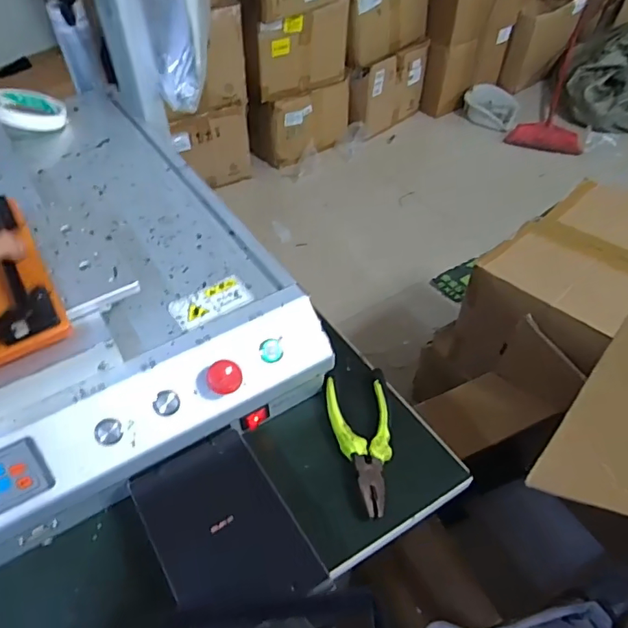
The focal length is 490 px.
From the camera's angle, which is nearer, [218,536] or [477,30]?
[218,536]

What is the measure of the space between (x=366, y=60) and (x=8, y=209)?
204.5 centimetres

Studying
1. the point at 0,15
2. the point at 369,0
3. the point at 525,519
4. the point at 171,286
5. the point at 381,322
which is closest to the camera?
the point at 171,286

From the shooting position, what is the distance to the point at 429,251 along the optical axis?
6.078 ft

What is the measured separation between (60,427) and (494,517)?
0.734 meters

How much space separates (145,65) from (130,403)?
17.90 inches

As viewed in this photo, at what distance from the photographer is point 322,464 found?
1.505 ft

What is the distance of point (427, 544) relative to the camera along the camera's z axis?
652 millimetres

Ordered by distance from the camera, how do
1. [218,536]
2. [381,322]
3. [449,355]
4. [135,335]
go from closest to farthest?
1. [218,536]
2. [135,335]
3. [449,355]
4. [381,322]

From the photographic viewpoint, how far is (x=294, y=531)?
36.7 cm

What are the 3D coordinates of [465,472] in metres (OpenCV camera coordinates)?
(0.139, 0.148, 0.458)

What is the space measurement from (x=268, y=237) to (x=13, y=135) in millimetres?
1287

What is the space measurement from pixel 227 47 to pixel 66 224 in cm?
159.5

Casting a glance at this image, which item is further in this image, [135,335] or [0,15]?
[0,15]

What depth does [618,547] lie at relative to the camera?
2.510 feet

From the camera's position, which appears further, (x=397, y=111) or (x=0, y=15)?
(x=397, y=111)

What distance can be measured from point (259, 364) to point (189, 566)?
0.168 m

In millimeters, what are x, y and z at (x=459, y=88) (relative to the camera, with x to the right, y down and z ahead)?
(674, -1048, 2468)

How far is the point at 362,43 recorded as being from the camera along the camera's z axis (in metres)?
2.128

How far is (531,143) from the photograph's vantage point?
2.332 m

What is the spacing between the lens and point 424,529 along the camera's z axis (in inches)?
25.27

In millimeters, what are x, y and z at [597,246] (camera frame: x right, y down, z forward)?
(516, -120, 961)

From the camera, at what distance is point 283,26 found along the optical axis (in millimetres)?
1846
